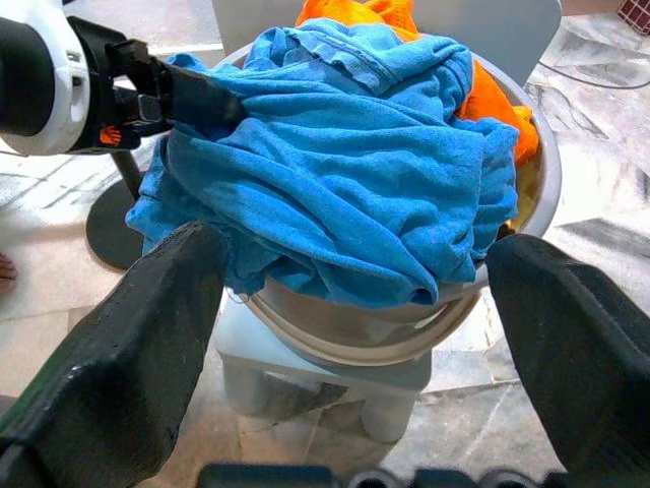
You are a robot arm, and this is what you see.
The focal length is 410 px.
The surface at x=603, y=168 and the surface at x=11, y=180 sit about 160 centimeters from each other.
The range from the camera to the surface at x=11, y=180 is 104 centimeters.
The distance from the surface at x=193, y=261 to the surface at x=589, y=138 is 143 centimeters.
The camera sees the surface at x=603, y=168 at a depth of 115 centimeters.
In this image, the surface at x=608, y=198 is behind the surface at x=262, y=57 by roughly 78 centimeters.
In this image, the depth of the surface at x=468, y=53 is roughly 28 centimeters.
